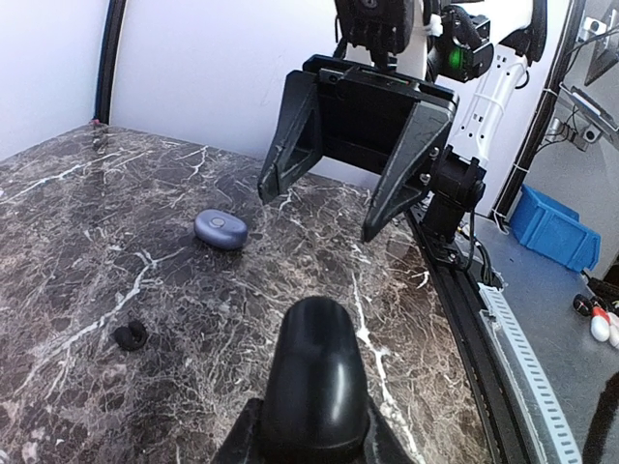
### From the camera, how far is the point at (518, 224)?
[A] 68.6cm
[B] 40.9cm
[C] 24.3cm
[A] 68.6cm

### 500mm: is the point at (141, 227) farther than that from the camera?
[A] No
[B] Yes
[A] No

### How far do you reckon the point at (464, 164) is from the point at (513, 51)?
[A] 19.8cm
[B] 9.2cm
[A] 19.8cm

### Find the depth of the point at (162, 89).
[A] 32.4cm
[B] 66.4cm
[B] 66.4cm

